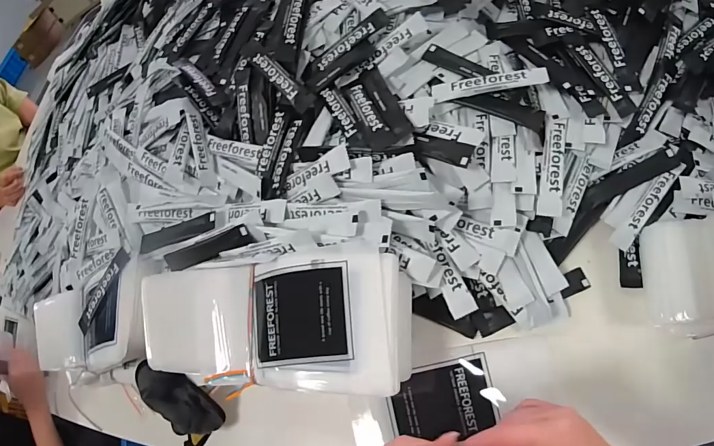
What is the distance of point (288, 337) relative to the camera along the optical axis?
35.2 cm

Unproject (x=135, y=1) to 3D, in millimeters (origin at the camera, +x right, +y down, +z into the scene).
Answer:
(-478, -439, 679)

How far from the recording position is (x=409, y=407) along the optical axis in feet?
1.253

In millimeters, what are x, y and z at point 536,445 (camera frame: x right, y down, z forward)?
(104, 137, 213)

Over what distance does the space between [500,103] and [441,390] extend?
0.310 meters

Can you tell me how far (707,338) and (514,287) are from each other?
215 mm

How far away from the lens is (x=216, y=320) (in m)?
0.381

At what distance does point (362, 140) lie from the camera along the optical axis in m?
0.416

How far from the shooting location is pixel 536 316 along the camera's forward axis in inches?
14.29

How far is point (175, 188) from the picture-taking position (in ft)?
1.589

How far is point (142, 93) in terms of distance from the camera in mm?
521

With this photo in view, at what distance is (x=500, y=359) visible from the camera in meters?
0.366

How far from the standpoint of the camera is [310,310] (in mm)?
351

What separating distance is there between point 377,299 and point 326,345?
0.058 metres

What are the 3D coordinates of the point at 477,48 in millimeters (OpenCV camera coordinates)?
(127, -200, 431)
